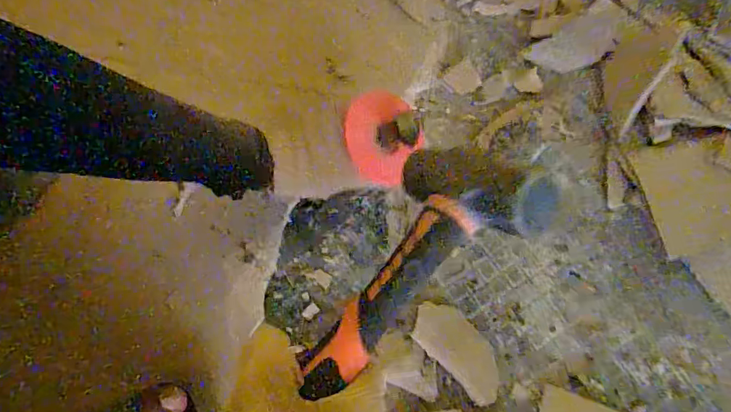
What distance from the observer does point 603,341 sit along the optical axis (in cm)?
41.0

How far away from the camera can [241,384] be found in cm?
39.9

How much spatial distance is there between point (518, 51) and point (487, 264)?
0.790 ft

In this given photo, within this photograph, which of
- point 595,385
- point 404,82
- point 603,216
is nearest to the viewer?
point 595,385

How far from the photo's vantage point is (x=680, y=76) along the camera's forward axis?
454mm

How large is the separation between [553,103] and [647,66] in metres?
0.095

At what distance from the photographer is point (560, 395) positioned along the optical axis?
0.394 m

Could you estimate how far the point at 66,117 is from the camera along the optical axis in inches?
12.49

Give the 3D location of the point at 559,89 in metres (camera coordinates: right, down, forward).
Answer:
(0.203, -0.121, 0.485)

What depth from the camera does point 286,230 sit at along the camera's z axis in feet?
1.494

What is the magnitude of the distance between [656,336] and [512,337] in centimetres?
12.5

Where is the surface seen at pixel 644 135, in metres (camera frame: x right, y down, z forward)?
(0.271, -0.069, 0.450)

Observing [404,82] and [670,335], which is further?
[404,82]

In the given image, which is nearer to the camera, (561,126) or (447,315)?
(447,315)

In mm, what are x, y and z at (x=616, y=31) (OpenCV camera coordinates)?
(265, -184, 491)

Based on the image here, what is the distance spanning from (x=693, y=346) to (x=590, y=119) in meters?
0.227

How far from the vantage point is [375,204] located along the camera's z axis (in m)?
0.460

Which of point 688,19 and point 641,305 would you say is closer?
point 641,305

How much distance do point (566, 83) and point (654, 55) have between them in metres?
0.085

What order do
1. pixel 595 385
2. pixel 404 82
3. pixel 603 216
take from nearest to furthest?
pixel 595 385 < pixel 603 216 < pixel 404 82

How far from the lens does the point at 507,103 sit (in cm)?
48.9

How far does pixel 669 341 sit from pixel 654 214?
0.116 metres

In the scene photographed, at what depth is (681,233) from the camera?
0.431 meters
